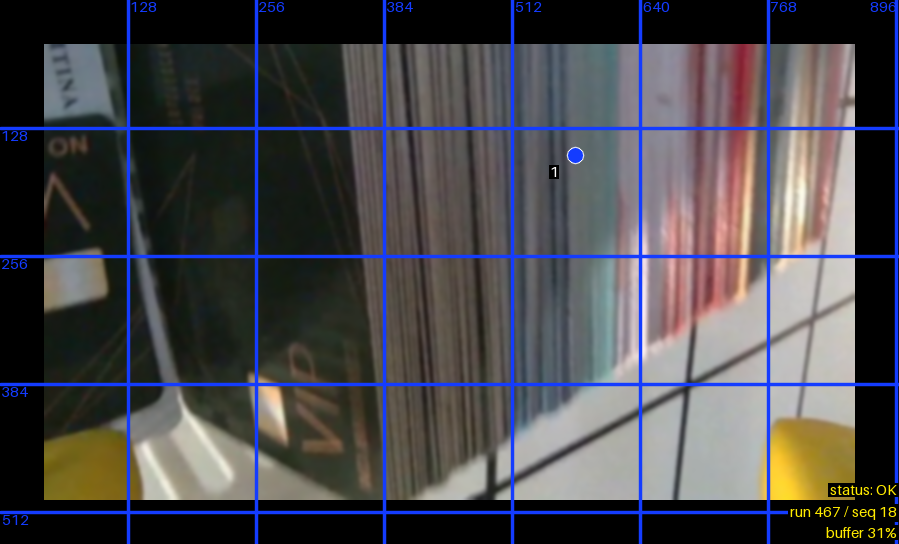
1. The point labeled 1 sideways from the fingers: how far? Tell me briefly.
Just about 2.1 centimeters right.
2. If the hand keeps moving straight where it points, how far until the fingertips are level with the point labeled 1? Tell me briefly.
Still 3.8 centimeters.
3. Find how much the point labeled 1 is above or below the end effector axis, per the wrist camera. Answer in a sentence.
It's 2.7 centimeters up.
